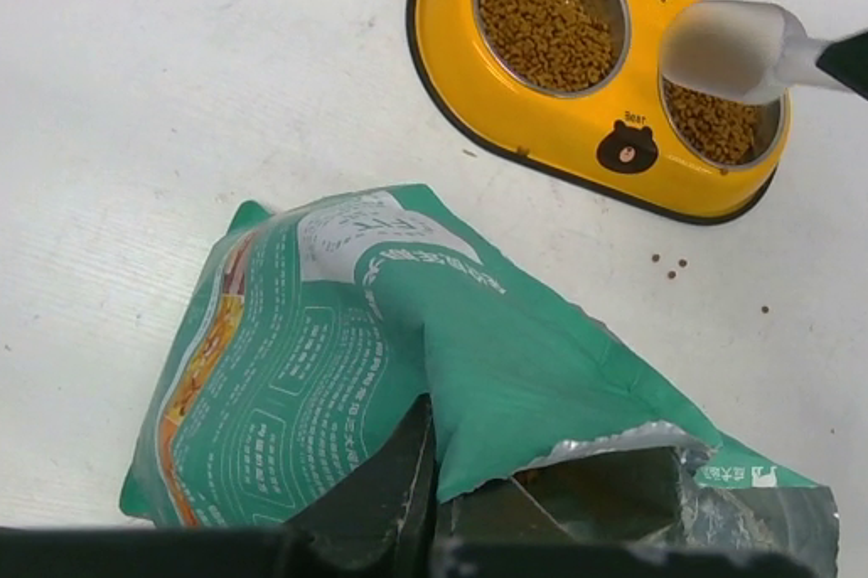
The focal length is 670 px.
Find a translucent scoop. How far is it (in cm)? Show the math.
Location: (734, 51)
Edge pixels: (751, 103), (757, 2)
Apparent size = sqrt((757 - 751)^2 + (103 - 2)^2) = 101 px
Actual size ≈ 6.0 cm
Distance = focal length * actual size / apparent size = 670 * 6.0 / 101 = 39.8 cm
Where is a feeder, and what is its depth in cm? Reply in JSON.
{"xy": [605, 137], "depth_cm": 53.3}
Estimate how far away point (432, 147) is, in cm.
52.2
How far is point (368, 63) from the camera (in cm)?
50.9
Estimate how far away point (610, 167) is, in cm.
55.6
